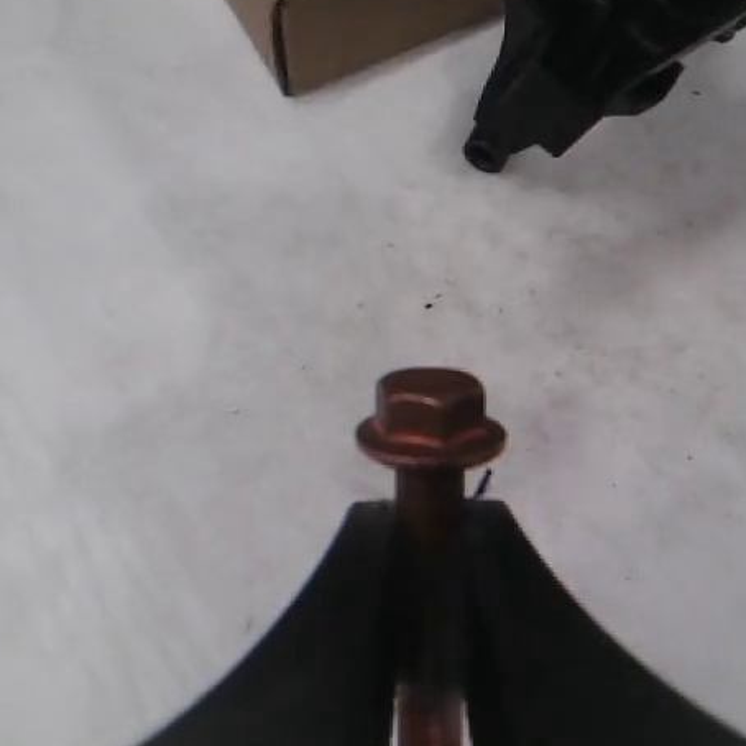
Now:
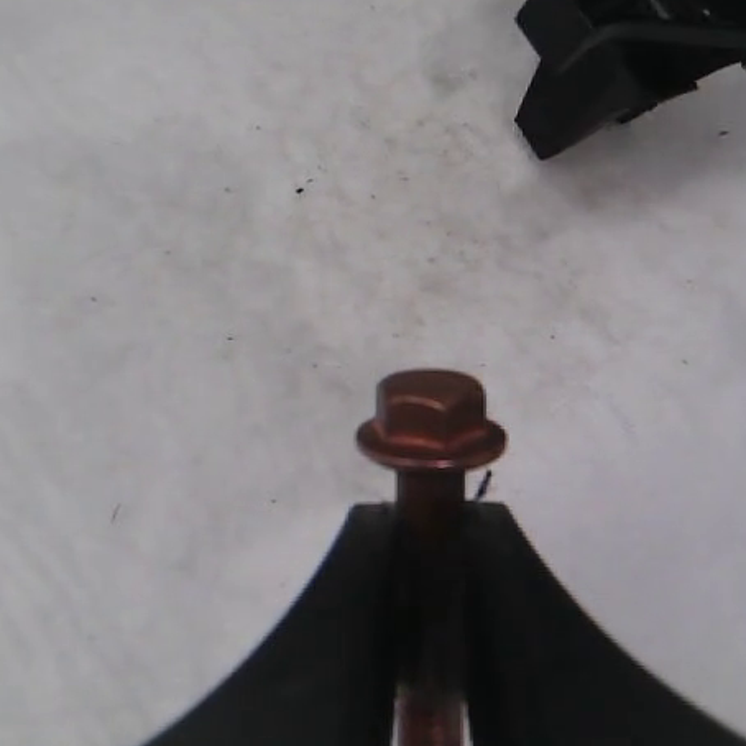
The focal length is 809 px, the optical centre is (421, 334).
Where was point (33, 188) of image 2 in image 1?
[185, 307]
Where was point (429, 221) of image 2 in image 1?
[557, 333]
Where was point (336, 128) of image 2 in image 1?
[465, 242]
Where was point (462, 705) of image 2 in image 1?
on the gripper
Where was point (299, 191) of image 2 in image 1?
[428, 305]
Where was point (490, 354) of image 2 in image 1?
[619, 474]
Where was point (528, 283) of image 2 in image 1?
[660, 399]
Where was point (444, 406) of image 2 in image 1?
moved
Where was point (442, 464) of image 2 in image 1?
moved
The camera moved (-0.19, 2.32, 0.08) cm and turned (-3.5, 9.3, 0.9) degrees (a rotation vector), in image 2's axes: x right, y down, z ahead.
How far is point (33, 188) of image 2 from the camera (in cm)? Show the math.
In image 1: (185, 307)
Lens distortion: small
With the camera's turn undone = (185, 307) rotated by (3.5, -9.3, -0.9) degrees = (32, 259)
Shift in y = 259 - 188 = 71 px
Pixels from centre = 259 - 334 = -75 px
Depth = (focal length * move down - pixels from centre * move ahead) / shift = (809 * 2.32 - (-75) * 0.08) / 71 = (1876.88 - (-6)) / 71 = 1882.88 / 71 = 26.5 cm
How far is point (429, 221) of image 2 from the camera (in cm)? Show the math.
In image 1: (557, 333)
Lens distortion: small
With the camera's turn undone = (557, 333) rotated by (3.5, -9.3, -0.9) degrees = (424, 283)
Shift in y = 283 - 221 = 62 px
Pixels from centre = 283 - 334 = -51 px
Depth = (focal length * move down - pixels from centre * move ahead) / shift = (809 * 2.32 - (-51) * 0.08) / 62 = (1876.88 - (-4.08)) / 62 = 1880.96 / 62 = 30.3 cm
